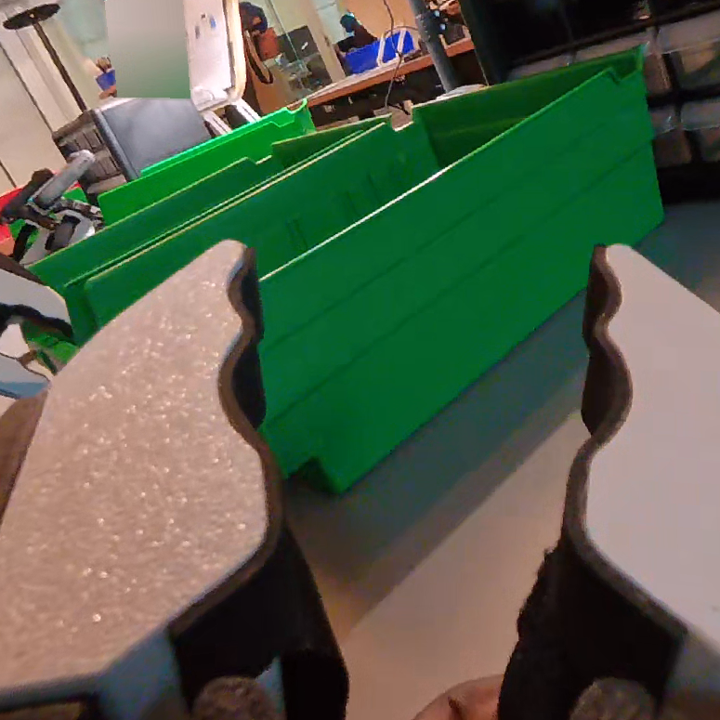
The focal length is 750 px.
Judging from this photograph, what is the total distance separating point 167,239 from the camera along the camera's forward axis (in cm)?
47.4

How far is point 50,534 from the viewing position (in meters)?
0.078

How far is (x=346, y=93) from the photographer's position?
314.1 cm

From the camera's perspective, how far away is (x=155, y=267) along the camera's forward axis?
1.539 feet

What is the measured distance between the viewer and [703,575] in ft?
0.228

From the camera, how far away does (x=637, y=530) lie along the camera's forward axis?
0.074 m

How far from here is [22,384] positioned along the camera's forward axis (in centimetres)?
56.4
